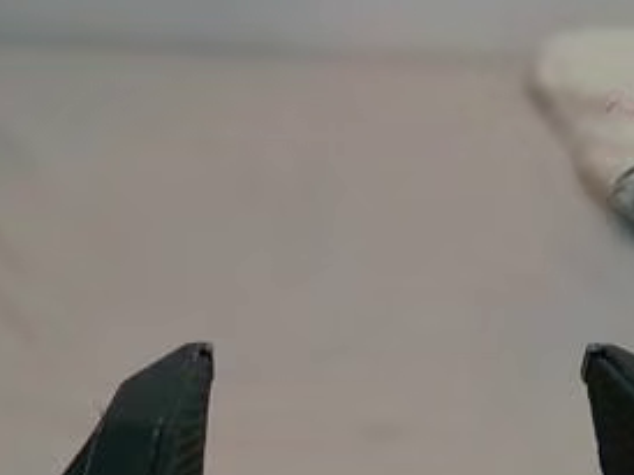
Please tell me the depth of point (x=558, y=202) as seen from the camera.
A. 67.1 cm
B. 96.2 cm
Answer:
B. 96.2 cm
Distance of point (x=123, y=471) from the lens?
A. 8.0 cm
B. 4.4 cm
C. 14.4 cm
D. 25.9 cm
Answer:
A. 8.0 cm
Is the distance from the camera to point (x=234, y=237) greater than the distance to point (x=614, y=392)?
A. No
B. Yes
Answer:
B. Yes
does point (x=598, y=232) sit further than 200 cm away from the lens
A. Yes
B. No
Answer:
B. No
